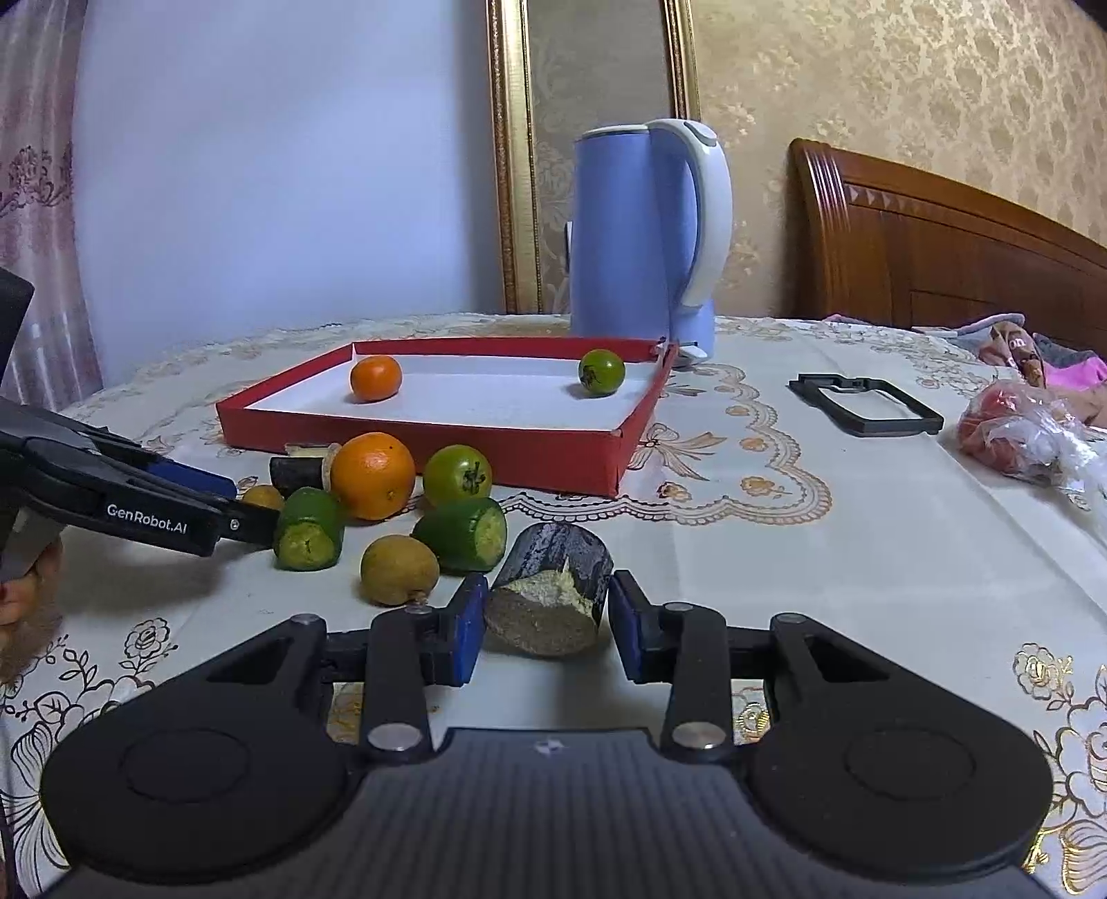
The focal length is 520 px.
[request] With respect to the green tomato seen at (601,369), does the blue kettle appear down or up in the frame?
[reply] up
[request] Does the green tomato seen at (601,369) measure under 20 millimeters across?
[reply] no
